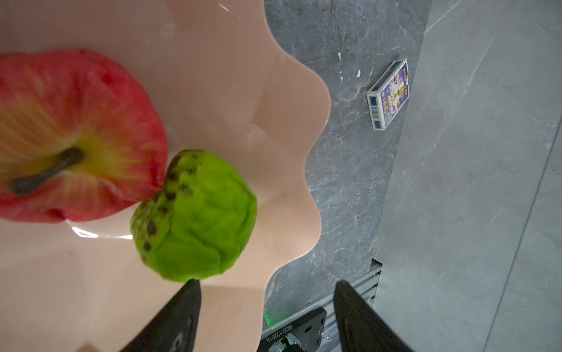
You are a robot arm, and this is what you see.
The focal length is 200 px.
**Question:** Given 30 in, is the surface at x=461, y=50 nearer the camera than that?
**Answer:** Yes.

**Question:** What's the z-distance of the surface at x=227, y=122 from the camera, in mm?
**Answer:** Roughly 150 mm.

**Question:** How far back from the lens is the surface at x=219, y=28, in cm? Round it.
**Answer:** Roughly 11 cm.

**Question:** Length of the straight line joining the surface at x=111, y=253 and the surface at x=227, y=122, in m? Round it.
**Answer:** Roughly 0.12 m.

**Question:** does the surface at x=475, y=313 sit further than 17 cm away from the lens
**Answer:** Yes.

